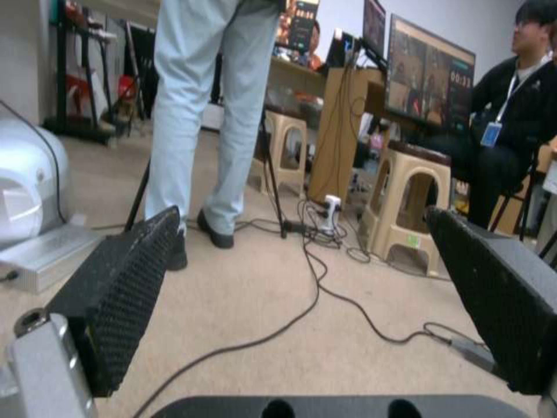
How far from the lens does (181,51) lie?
831mm

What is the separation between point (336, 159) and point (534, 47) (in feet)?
3.84

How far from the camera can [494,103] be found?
1737 millimetres

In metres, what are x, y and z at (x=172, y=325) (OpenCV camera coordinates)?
(-0.267, 0.217, 0.699)

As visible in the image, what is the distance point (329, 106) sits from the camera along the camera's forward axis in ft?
5.95

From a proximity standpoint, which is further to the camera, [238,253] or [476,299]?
[238,253]

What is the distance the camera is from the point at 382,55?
61.87 inches

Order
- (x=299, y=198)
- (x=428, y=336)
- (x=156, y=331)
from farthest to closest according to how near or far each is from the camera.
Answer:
(x=299, y=198), (x=428, y=336), (x=156, y=331)

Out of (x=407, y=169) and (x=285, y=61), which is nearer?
(x=407, y=169)

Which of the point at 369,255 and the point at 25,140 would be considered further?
the point at 369,255

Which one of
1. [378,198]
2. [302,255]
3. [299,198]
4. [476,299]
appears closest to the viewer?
[476,299]

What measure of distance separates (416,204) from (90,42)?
2.04 metres

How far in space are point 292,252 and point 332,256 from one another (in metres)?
0.20

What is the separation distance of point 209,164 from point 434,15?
4026 mm

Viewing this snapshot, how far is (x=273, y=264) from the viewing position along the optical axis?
1.10 metres

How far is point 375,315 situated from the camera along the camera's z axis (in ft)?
3.26

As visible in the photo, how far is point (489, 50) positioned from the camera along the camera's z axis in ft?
14.60

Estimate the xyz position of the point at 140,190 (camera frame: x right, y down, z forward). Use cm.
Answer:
(-47.1, -4.7, 95.0)

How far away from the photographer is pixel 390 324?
3.179 feet

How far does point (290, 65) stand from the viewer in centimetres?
200.6

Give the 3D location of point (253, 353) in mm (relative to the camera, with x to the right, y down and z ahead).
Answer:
(-65, 267, 695)

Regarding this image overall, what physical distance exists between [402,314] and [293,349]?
0.52m

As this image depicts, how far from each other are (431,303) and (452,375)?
35.9 centimetres
